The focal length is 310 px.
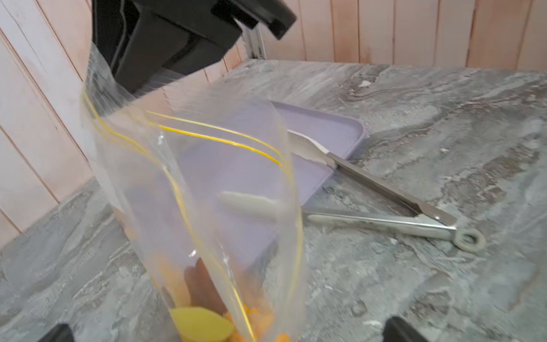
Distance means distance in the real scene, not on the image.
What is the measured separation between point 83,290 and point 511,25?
686mm

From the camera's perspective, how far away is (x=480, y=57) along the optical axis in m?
0.56

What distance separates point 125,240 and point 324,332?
25.4 centimetres

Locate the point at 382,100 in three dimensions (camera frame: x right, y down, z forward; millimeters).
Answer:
(157, -99, 489)

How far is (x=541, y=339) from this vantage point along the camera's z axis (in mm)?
243

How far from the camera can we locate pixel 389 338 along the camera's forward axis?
98 mm

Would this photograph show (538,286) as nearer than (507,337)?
No

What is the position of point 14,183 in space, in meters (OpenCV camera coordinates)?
(-0.388, 0.019, 0.417)

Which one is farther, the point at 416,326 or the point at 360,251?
the point at 360,251

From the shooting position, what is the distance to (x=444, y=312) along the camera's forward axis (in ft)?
0.86

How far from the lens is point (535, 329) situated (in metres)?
0.25

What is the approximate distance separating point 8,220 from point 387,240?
51.3cm

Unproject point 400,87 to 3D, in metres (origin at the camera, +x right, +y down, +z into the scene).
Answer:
(0.189, -0.120, 0.504)

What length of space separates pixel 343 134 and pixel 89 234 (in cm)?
36.6

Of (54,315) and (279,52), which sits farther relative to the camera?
(279,52)

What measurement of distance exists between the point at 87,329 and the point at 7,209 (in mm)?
259

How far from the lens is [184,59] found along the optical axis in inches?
4.77

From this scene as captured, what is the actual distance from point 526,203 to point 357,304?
0.598 feet

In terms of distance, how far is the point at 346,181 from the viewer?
38.1cm

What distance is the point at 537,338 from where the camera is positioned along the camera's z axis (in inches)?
9.59

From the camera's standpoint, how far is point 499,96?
44.3 cm

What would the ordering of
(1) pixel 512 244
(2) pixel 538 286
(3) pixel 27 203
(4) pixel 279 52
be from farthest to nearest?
(4) pixel 279 52
(3) pixel 27 203
(1) pixel 512 244
(2) pixel 538 286

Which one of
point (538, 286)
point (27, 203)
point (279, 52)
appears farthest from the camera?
point (279, 52)
